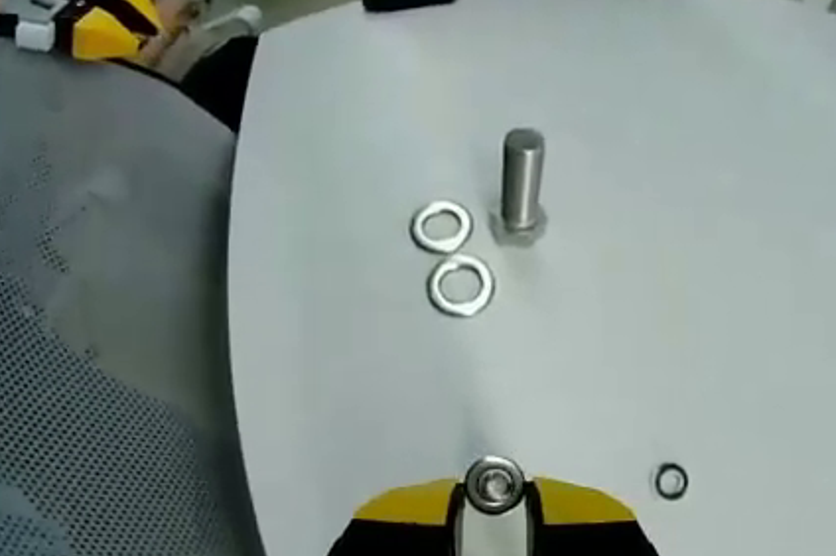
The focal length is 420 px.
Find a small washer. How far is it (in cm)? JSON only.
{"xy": [440, 208], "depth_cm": 24.4}
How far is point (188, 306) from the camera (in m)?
0.23
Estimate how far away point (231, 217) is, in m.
0.25
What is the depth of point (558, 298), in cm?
21.7
